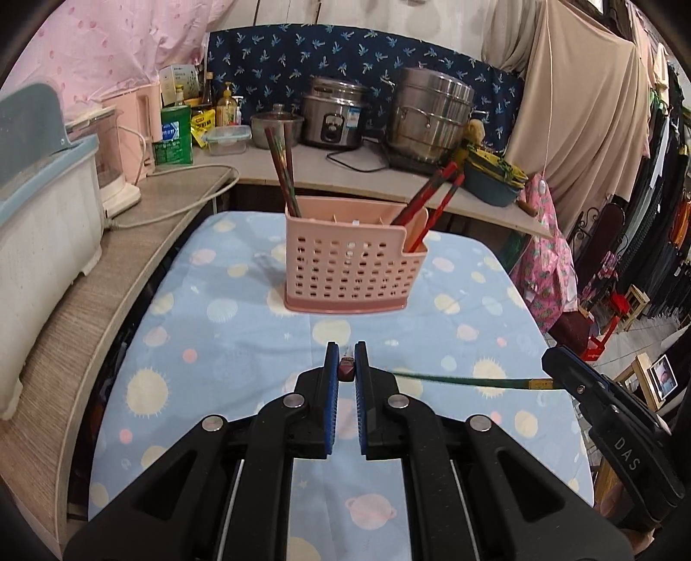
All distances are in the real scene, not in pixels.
The point at (181, 140) to the point at (570, 213), how far?

67.4 in

Of the point at (570, 213) and the point at (320, 493), which has the smaller depth?

the point at (320, 493)

Let me know the depth of the point at (429, 80).

24.4 in

Need depth of the point at (211, 96) from the camera.

30.6 in

The point at (357, 86) vs the point at (181, 140), which is nearer the lens?

the point at (181, 140)

Depth estimate for the point at (522, 357), please.

14.0 in

I'd like to know the distance between the point at (429, 80) and the point at (320, 493).

38.2 in

